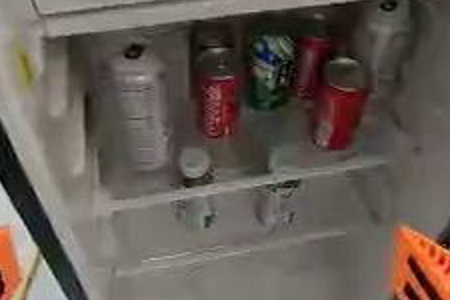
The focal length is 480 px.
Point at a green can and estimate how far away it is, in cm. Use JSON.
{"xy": [269, 67], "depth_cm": 56.0}
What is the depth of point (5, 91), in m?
0.282
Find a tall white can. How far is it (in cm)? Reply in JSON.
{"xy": [139, 109], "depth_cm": 47.9}
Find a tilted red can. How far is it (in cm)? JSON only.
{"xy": [341, 105], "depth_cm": 52.4}
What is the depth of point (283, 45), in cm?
54.3
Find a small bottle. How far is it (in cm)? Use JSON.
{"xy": [199, 173], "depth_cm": 60.5}
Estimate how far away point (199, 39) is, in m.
0.563
